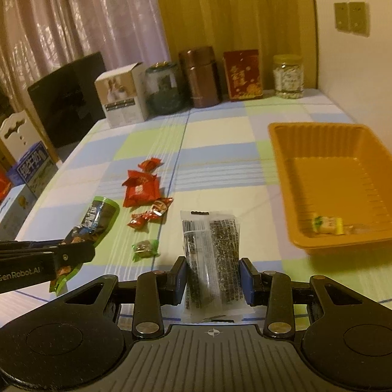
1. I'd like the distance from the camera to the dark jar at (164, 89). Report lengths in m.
0.642 m or so.
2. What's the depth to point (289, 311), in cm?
Around 6.2 cm.
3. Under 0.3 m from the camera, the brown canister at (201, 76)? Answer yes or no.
no
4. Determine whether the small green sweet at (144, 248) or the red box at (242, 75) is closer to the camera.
Closer: the small green sweet
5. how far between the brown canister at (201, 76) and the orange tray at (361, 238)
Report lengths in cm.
approx 61.2 cm
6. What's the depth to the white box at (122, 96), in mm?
The camera is 635 mm from the white box at (122, 96).
